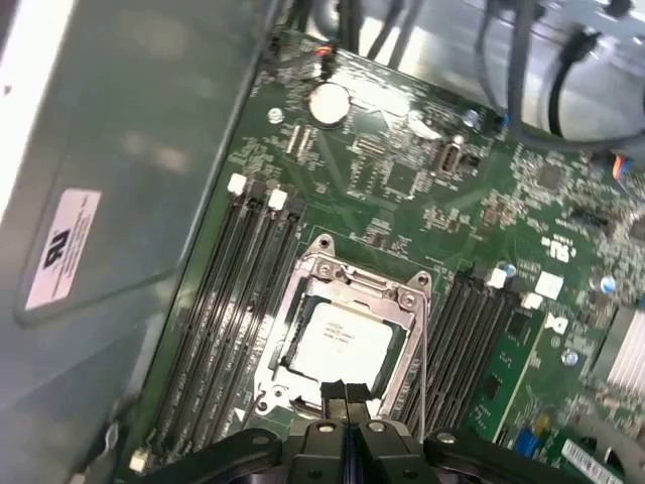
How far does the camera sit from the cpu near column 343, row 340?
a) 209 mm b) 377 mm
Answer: a)
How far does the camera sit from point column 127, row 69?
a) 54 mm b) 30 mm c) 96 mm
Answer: c)
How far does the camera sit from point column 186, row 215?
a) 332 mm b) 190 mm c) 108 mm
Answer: b)
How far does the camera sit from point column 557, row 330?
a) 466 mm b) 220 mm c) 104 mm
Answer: b)
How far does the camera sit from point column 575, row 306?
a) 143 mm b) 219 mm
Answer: b)
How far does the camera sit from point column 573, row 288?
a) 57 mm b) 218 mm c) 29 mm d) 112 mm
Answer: b)
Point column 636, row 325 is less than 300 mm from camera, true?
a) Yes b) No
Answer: a)
